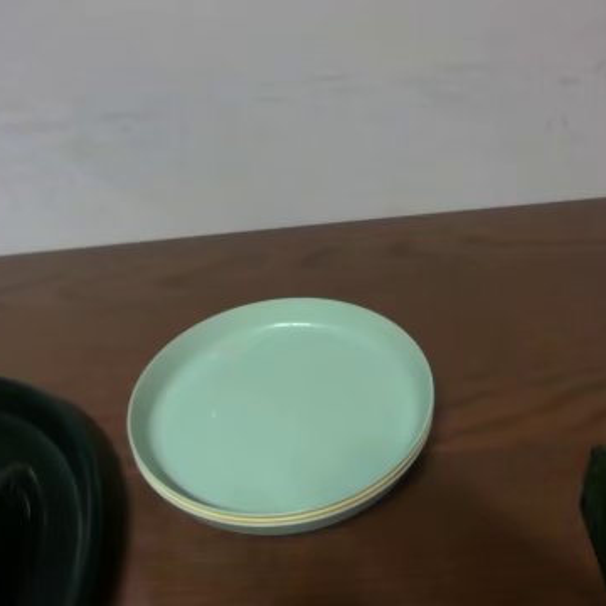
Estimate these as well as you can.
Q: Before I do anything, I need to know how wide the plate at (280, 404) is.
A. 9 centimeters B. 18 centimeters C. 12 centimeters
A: B
